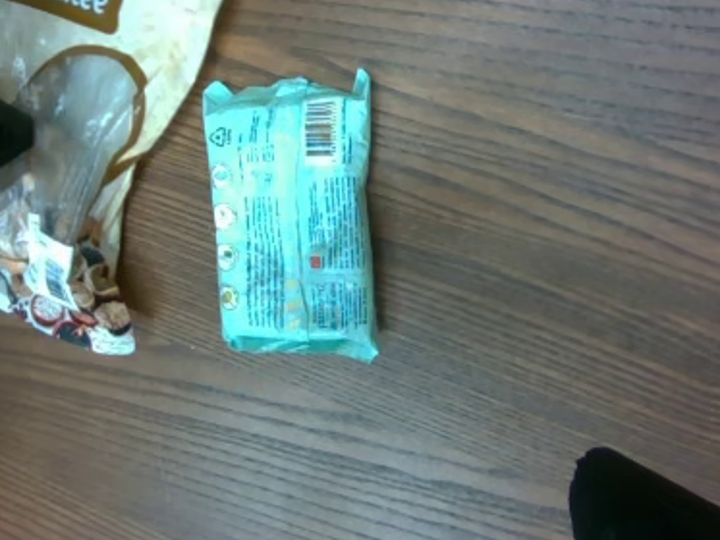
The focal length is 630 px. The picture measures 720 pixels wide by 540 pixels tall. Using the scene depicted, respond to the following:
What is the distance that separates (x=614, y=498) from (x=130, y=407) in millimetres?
309

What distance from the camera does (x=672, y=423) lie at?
29.2 centimetres

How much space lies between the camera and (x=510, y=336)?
297mm

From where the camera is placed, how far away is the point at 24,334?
35.0 centimetres

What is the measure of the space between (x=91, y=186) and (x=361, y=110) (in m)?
0.13

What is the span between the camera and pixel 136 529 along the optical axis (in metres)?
0.36

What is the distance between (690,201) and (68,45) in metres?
0.28

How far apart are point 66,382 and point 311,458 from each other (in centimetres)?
15.2

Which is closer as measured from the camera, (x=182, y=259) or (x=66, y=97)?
(x=66, y=97)

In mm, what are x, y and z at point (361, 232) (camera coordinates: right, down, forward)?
(0, -17, 276)

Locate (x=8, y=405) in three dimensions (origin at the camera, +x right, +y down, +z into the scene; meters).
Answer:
(-0.218, 0.085, 0.364)

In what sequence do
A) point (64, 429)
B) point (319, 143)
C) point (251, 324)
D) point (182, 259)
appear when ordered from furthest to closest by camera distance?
point (64, 429), point (182, 259), point (251, 324), point (319, 143)

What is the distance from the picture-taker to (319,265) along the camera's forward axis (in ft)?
0.92

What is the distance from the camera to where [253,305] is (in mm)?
289

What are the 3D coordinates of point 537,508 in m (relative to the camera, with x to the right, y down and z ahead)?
(0.082, 0.112, 0.313)

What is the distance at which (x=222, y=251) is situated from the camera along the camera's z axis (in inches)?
11.31

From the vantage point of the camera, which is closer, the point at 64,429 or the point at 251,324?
the point at 251,324

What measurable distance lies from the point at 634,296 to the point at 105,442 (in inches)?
11.38

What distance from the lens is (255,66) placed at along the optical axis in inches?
11.38

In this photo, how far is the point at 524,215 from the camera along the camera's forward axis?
283 mm

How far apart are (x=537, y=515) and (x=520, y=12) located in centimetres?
22.8

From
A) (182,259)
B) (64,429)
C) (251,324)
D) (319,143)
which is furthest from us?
(64,429)

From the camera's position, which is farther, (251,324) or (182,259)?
(182,259)
